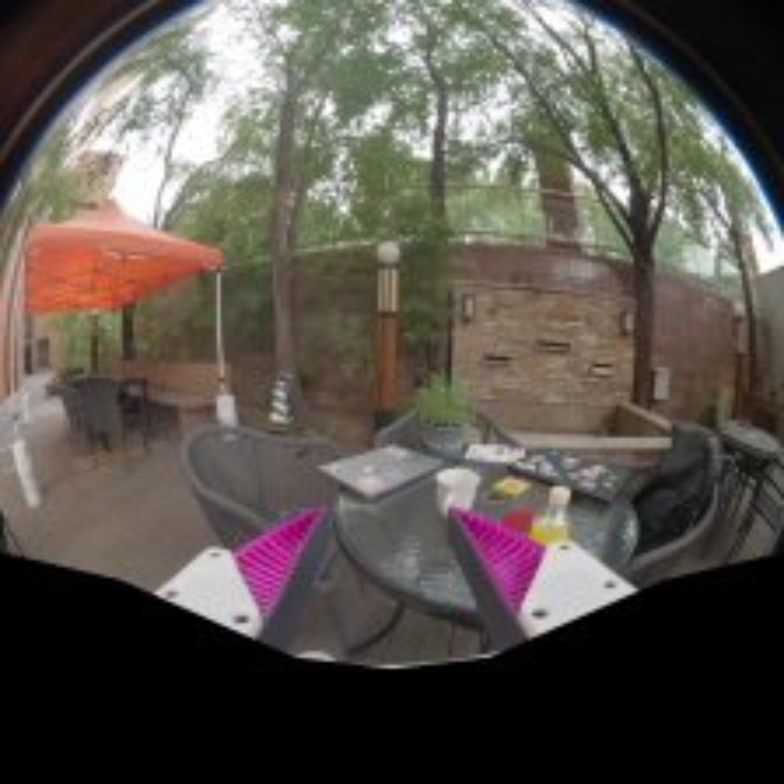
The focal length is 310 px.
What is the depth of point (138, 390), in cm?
233.4
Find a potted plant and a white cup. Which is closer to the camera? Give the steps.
Potted plant: at (446, 411), depth ≈ 93.3 cm
White cup: at (456, 484), depth ≈ 61.8 cm
Compare the depths: 61.8 < 93.3
Closer: white cup
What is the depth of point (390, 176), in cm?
287.2
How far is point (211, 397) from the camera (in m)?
3.168
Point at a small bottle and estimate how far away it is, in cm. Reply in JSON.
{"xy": [551, 526], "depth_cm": 41.3}
